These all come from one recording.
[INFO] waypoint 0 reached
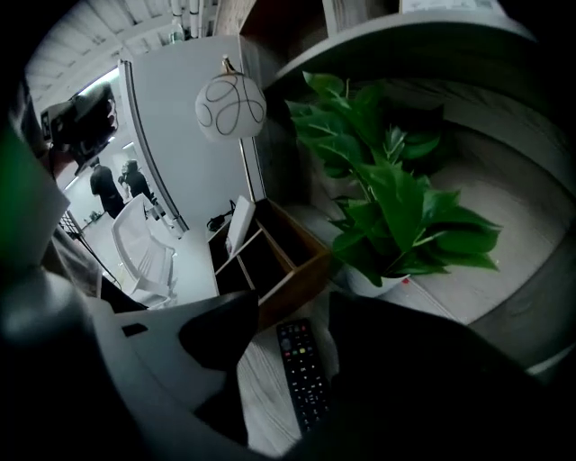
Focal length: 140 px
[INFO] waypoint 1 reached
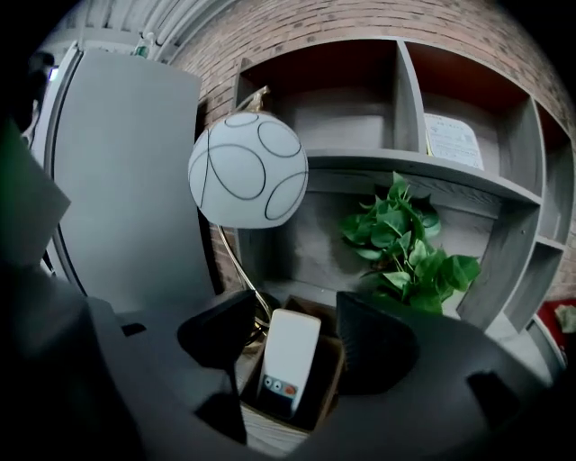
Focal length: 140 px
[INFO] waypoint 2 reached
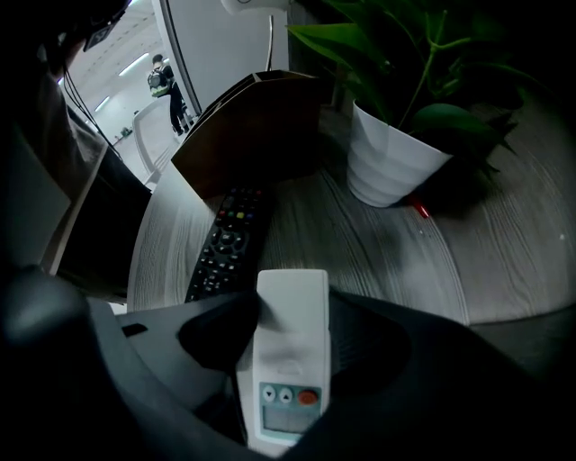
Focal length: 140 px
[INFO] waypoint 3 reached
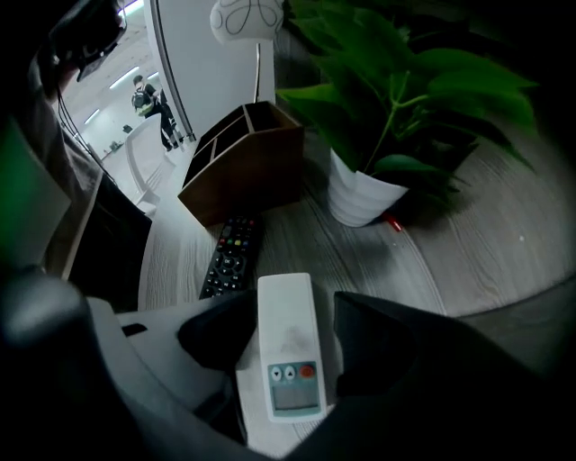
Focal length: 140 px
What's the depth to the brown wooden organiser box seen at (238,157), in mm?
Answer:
125 mm
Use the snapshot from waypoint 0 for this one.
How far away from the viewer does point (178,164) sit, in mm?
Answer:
488 mm
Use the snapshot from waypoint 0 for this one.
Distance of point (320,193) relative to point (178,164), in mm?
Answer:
657 mm
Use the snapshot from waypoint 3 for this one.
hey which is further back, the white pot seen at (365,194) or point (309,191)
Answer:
Point (309,191)
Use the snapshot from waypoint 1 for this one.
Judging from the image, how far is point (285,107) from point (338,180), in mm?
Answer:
236 mm
